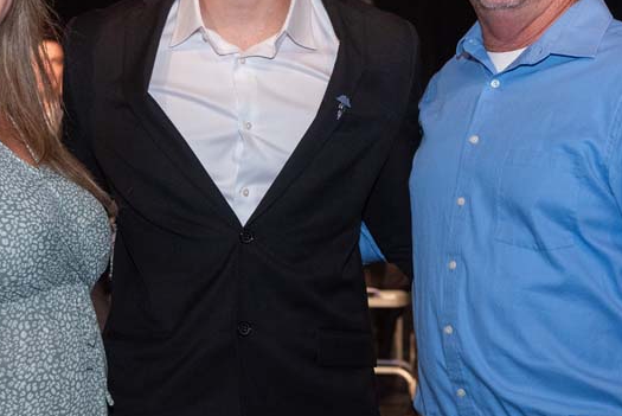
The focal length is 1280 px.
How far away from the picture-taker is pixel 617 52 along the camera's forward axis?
1914mm

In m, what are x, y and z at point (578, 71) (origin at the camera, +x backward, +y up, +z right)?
(-1.93, 0.20, 0.40)

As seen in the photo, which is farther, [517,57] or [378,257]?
[378,257]

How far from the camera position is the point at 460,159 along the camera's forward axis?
201 centimetres

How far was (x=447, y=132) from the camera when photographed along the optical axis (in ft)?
6.77

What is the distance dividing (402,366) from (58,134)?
3.74 m

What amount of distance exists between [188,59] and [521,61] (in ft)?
1.80

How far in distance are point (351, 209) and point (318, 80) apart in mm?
226

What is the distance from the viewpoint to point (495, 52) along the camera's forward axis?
211 centimetres

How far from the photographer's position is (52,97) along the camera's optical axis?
82.9 inches

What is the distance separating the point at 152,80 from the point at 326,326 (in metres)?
0.50

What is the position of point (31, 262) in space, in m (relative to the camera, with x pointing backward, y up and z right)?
(-1.78, -0.08, -0.39)

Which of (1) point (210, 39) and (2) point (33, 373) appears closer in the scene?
(2) point (33, 373)

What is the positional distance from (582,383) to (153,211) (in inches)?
27.8

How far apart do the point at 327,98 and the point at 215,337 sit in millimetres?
419

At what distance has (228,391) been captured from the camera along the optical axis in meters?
2.01

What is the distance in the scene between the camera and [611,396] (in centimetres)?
188

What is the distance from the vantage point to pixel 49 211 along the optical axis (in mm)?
1820

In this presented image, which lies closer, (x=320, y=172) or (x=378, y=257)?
(x=320, y=172)

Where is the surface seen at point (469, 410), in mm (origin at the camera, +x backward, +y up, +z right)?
(-1959, -309, 242)

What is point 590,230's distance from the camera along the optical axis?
189cm
